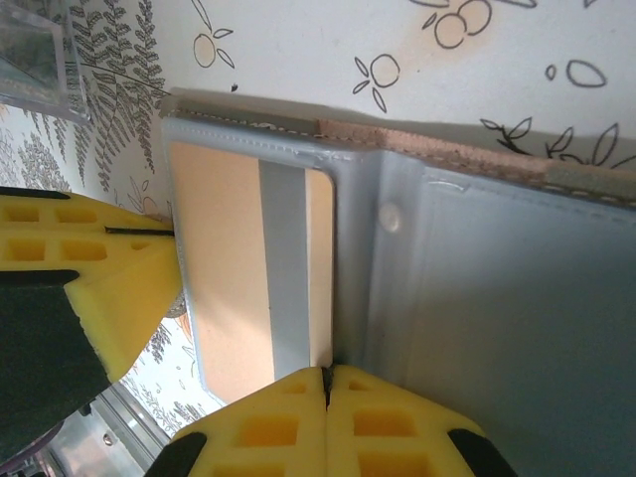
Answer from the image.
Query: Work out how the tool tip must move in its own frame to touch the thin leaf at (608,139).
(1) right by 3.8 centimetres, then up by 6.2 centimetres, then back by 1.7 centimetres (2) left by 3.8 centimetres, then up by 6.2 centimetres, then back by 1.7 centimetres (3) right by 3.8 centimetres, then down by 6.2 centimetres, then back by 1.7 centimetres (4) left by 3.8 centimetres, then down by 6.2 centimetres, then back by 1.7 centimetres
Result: 1
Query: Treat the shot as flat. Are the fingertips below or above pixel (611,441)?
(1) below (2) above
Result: 2
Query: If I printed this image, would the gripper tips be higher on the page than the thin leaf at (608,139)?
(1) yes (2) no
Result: 2
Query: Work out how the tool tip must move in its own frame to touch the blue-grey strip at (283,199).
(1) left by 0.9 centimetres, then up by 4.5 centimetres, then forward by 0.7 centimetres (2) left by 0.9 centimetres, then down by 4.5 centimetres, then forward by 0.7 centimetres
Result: 1
